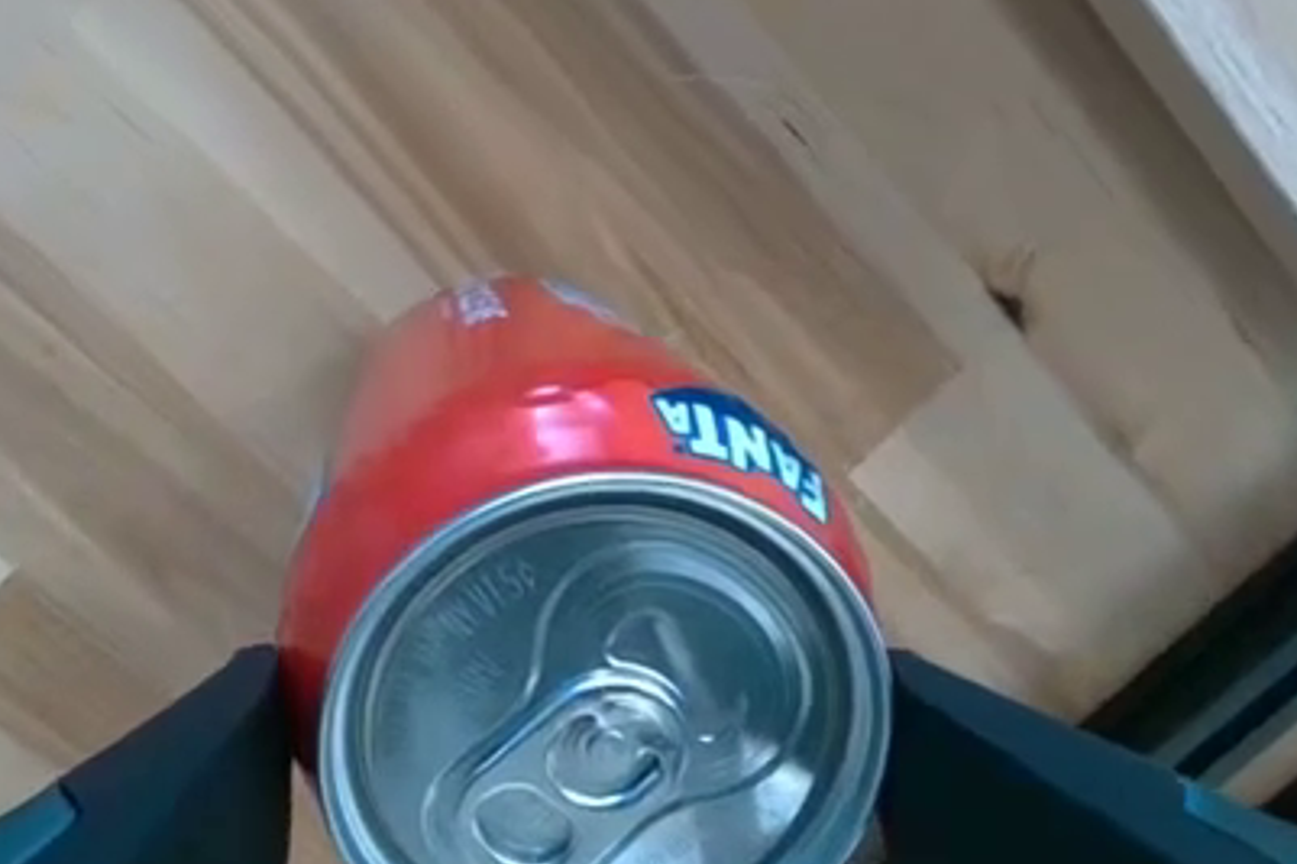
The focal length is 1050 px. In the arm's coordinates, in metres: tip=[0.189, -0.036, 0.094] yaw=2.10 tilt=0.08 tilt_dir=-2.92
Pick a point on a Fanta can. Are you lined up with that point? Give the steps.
Fanta can: pixel (564, 707)
Spot straight below the gripper: (606, 692)
Offset right in the picture ≈ -0.006 m
Offset up in the picture ≈ 0.004 m
Picture right, in the arm's axes = (cos(yaw), sin(yaw)) = (cos(2.10), sin(2.10)) = (-0.505, 0.863)
Picture up, in the arm's axes = (-sin(yaw), cos(yaw)) = (-0.863, -0.505)
Move = offset right × picture right + offset up × picture up = -0.006 × (-0.505, 0.863) + 0.004 × (-0.863, -0.505) = (0.000, -0.007) m
Target = tip + move = (0.189, -0.036) + (0.000, -0.007) = (0.189, -0.043) m
Distance to move = √(0.000² + (-0.007)²) = 0.007 m
Lined up (within 0.02 m)? 0.007 < 0.02, so yes
